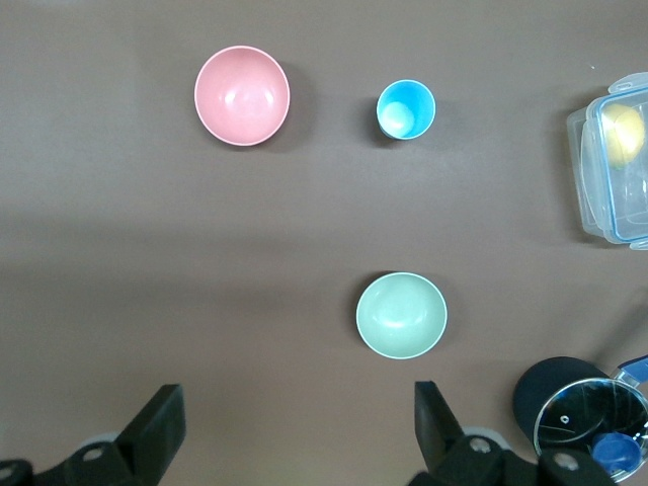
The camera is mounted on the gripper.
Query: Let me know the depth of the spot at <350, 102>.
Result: From where the picture was taken, the spot at <350, 102> is about 59.4 cm away.
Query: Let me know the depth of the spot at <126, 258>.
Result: From where the picture was taken, the spot at <126, 258> is about 64.2 cm away.
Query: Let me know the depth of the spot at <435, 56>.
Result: From where the picture was taken, the spot at <435, 56> is about 57.9 cm away.
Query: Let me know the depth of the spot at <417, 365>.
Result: From where the picture was taken, the spot at <417, 365> is about 65.2 cm away.
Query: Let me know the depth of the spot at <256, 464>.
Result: From where the picture was taken, the spot at <256, 464> is about 68.7 cm away.
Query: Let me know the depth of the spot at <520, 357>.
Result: From where the picture was taken, the spot at <520, 357> is about 64.3 cm away.
